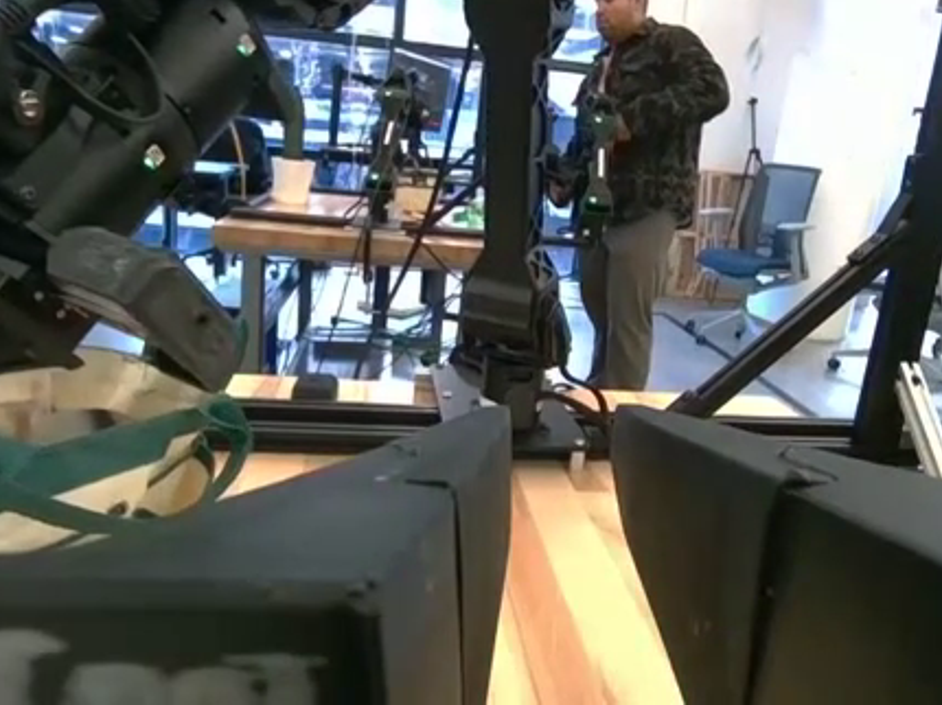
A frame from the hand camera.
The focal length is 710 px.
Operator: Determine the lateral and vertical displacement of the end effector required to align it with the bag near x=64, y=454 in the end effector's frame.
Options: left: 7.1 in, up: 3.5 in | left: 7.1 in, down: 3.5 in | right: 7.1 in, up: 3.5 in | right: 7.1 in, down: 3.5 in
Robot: left: 7.1 in, down: 3.5 in
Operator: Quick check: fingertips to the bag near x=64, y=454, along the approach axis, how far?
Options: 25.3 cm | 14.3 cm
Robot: 14.3 cm
